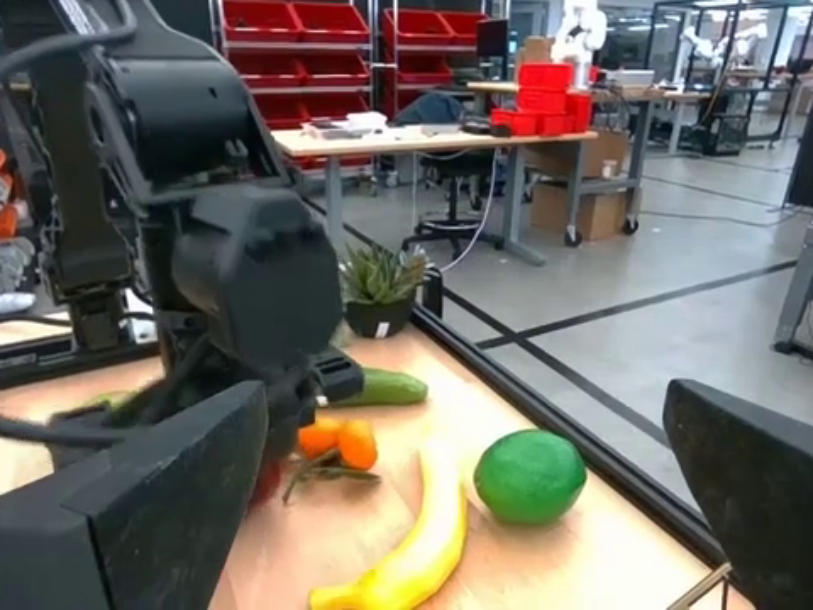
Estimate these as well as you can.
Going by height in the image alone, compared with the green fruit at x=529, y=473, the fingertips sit higher.
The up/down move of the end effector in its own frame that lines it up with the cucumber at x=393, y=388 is 213 millimeters down.
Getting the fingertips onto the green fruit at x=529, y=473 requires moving 73 millimeters to the right, 194 millimeters down and 229 millimeters forward.
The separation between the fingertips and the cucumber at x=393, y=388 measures 444 millimeters.
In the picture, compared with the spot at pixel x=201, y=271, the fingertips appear lower.
